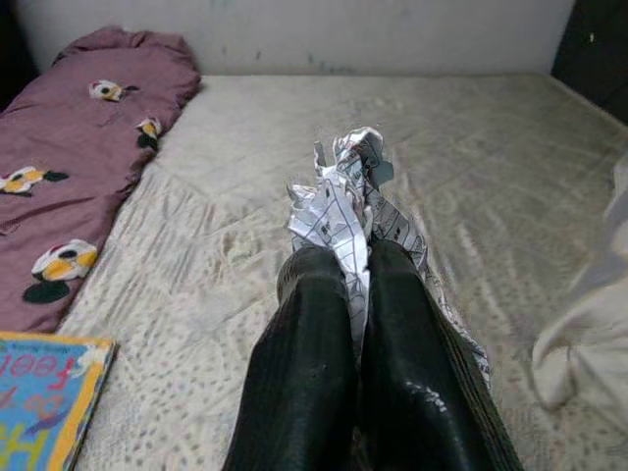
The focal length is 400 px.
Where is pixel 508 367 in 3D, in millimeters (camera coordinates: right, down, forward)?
(245, 170, 503)

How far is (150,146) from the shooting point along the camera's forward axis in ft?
3.086

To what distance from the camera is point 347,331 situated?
63mm

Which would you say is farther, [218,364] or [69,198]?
[69,198]

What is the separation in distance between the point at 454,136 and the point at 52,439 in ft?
3.234

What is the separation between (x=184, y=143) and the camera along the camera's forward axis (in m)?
0.991

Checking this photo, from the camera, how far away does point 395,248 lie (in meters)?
0.084

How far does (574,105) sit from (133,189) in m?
1.222

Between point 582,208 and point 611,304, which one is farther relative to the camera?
point 582,208

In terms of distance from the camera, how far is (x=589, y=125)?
1066 millimetres

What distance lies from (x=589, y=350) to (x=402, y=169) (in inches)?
20.84

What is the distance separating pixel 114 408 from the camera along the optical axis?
46.6 centimetres

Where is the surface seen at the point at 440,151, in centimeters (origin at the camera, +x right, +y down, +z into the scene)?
(30.2, -19.3, 95.9)

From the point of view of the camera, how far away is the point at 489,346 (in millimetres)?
527

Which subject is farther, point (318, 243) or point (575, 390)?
point (575, 390)

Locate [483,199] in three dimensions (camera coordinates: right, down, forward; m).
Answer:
(0.338, -0.065, 0.800)

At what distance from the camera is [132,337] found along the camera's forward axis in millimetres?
544

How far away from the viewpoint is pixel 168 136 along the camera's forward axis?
1.026 metres

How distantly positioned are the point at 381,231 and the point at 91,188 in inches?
32.81

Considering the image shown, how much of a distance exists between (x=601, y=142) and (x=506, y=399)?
823 mm

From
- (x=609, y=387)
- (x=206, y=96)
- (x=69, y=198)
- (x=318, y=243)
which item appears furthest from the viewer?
(x=206, y=96)

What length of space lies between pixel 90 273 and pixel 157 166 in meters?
0.344

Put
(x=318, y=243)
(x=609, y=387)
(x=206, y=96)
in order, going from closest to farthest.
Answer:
(x=318, y=243) < (x=609, y=387) < (x=206, y=96)
